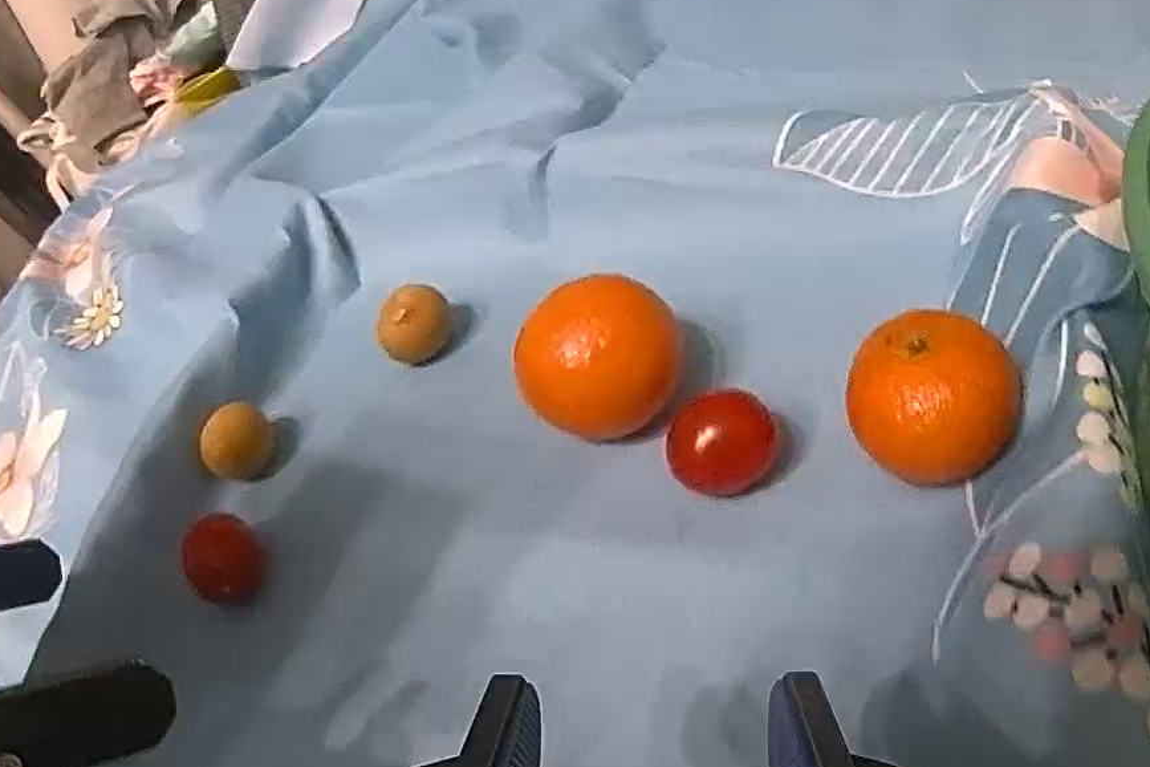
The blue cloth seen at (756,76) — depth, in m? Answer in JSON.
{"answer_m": 0.328}
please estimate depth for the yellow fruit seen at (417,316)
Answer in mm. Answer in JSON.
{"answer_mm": 257}
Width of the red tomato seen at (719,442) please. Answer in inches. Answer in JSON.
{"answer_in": 1.1}
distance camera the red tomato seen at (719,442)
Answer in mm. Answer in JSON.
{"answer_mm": 194}
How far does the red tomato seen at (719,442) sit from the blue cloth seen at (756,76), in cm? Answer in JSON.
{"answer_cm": 21.9}
